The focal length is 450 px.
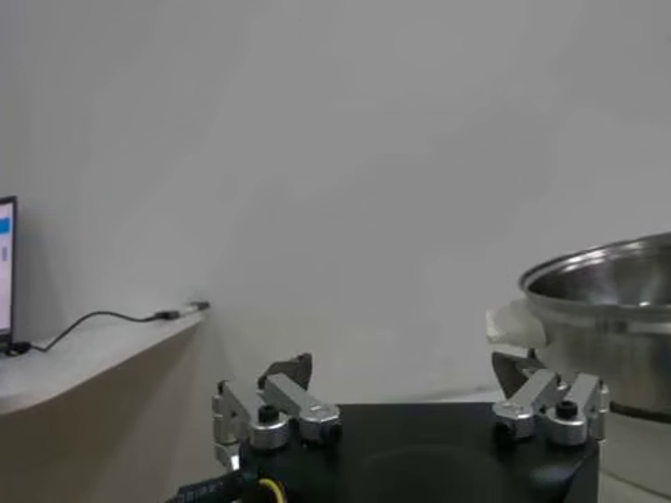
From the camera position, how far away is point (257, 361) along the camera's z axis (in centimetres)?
76.9

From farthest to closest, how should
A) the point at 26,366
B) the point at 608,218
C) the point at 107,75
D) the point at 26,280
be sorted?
the point at 26,280
the point at 107,75
the point at 608,218
the point at 26,366

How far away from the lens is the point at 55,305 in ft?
2.72

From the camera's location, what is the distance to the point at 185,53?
74.2 centimetres

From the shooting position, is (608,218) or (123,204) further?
(123,204)

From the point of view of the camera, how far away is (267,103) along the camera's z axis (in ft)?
2.38

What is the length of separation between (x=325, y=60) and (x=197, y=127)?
23.3 centimetres

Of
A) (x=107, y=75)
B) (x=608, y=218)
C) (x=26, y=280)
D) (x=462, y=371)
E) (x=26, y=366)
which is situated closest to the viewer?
(x=26, y=366)

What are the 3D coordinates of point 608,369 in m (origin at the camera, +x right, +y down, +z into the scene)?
(0.180, 0.078, 0.279)

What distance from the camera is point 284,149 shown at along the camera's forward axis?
0.73 meters

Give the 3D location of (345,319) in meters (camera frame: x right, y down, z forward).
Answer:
(0.017, 0.110, 0.734)

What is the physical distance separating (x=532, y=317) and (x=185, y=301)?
0.60 m

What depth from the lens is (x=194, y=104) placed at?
74.7 cm

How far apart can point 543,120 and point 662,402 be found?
49.7 cm

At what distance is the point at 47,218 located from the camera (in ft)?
2.68

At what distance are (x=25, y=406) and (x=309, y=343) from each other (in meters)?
0.40

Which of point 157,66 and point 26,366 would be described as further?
point 157,66

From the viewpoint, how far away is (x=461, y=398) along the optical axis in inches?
27.14

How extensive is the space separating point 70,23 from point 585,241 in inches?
34.88

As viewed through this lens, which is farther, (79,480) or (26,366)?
(79,480)

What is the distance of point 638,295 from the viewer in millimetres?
452

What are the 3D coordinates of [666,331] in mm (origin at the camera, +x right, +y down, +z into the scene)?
(192, 46, 243)

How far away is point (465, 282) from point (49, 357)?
575 mm
